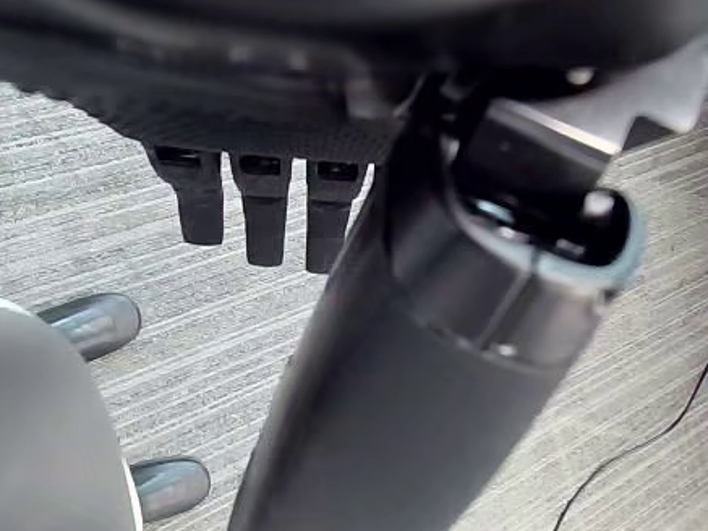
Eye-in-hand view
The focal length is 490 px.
Question: the camera and the spot at (703, 394) more than 60 in apart?
Answer: Nope.

Question: the camera and the spot at (326, 230) more than 3 in apart?
Answer: Yep.

Question: the camera and the spot at (308, 426) more than 2 in apart?
Answer: Yep.

Question: the camera and the spot at (300, 397) more than 4 in apart?
Answer: Nope.

Question: the camera and the spot at (674, 319) more than 30 in apart?
Answer: Yep.

Question: the camera and the spot at (182, 515) more than 50 in apart?
Answer: Nope.

